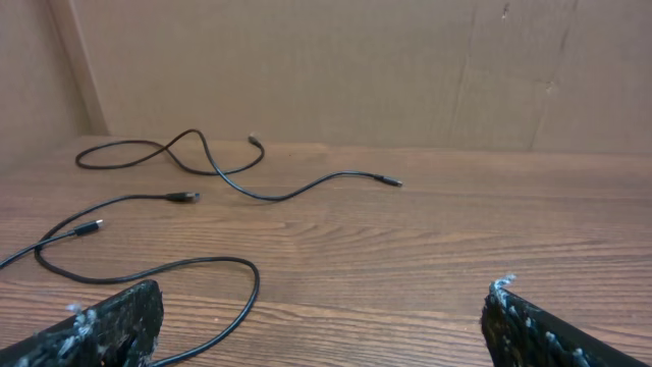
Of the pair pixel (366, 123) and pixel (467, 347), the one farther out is pixel (366, 123).
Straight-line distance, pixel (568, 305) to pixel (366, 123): 41.0 centimetres.
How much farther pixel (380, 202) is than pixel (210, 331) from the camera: 17.3 centimetres.
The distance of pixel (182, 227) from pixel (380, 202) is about 25.7 centimetres.
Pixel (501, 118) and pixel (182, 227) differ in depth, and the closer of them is pixel (182, 227).
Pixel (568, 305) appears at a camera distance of 30.2 centimetres.
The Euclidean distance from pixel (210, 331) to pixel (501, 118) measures 56.1 centimetres.
